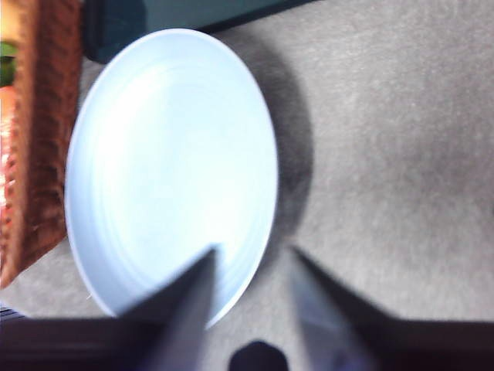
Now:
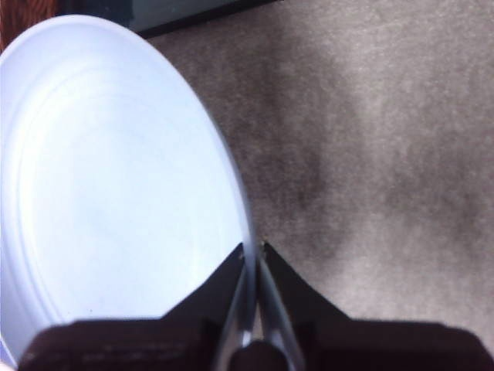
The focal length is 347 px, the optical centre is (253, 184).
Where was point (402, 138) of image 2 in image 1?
[372, 128]
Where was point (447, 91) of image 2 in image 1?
[407, 88]
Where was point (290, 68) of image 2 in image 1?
[281, 71]
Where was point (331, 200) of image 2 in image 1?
[314, 183]
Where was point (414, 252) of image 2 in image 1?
[381, 223]
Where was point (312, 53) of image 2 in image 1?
[299, 59]
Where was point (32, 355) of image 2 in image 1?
on the gripper
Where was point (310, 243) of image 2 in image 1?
[296, 220]
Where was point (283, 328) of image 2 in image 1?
on the gripper
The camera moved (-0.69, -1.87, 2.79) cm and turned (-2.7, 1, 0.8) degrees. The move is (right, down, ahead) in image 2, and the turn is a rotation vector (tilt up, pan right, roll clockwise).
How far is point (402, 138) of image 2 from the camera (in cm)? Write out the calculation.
In image 1: (372, 128)
Lens distortion: small
Without the rotation = (372, 128) rotated by (2.7, -1, -0.8) degrees = (365, 110)
Parallax in x = 365 − 402 = -37 px
Pixels from centre = 365 − 253 = 112 px
Depth = (focal length × move right − pixels from centre × move ahead) / parallax = (347 × (-0.69) − 112 × 2.79) / (-37) = (-239.43 − 312.48) / (-37) = -551.91 / (-37) = 14.9 cm
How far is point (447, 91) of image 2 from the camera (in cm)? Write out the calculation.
In image 1: (407, 88)
Lens distortion: small
Without the rotation = (407, 88) rotated by (2.7, -1, -0.8) degrees = (400, 69)
Parallax in x = 400 − 447 = -47 px
Pixels from centre = 400 − 253 = 147 px
Depth = (focal length × move right − pixels from centre × move ahead) / parallax = (347 × (-0.69) − 147 × 2.79) / (-47) = (-239.43 − 410.13) / (-47) = -649.56 / (-47) = 13.8 cm
